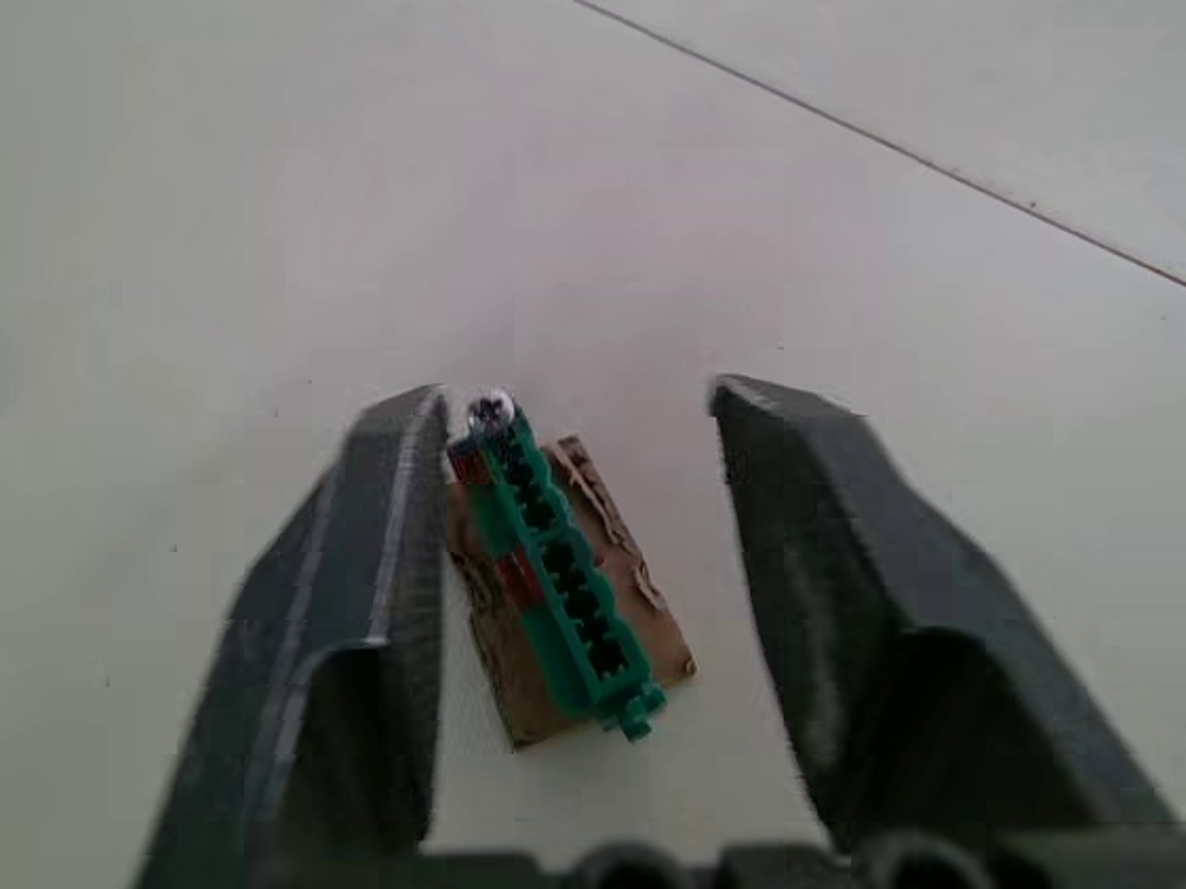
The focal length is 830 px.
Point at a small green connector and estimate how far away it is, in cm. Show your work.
Location: (595, 666)
Opposite edges: (474, 428), (632, 739)
Size in the image = √((632 − 474)² + (739 − 428)²) = 349 px
Physical size ≈ 4.7 cm
Distance = focal length × physical size / size in the image = 830 × 4.7 / 349 = 11.2 cm
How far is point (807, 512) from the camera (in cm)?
7.2
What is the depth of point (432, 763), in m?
0.073
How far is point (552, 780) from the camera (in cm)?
11.2
